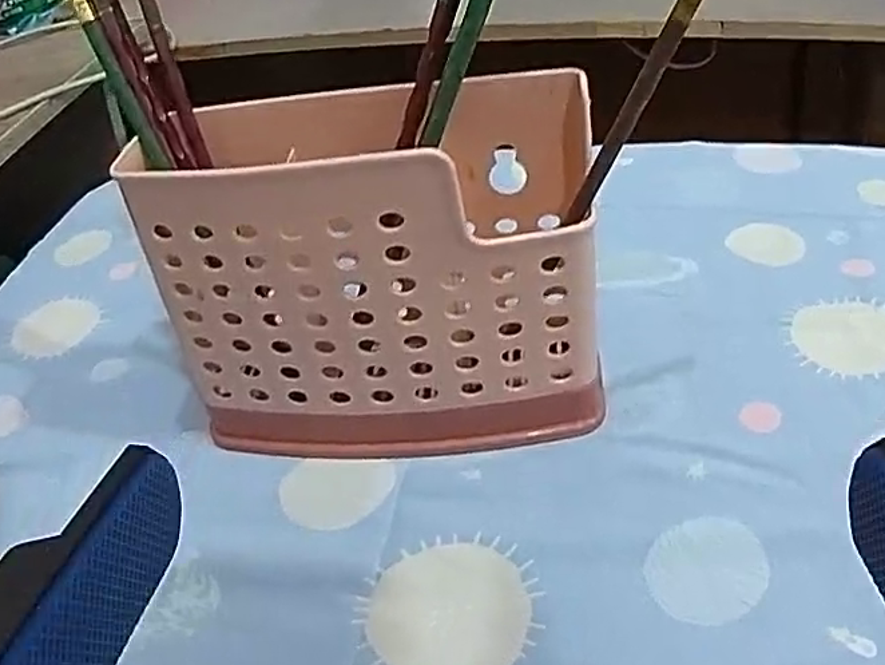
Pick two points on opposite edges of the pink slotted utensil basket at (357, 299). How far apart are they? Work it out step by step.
Actual size ≈ 15.9 cm
Edge pixels: (346, 91), (382, 453)
Size in pixels = sqrt((382 - 346)^2 + (453 - 91)^2) = 364 px
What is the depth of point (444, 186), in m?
0.29
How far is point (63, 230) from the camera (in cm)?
55.4
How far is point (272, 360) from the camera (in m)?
0.34
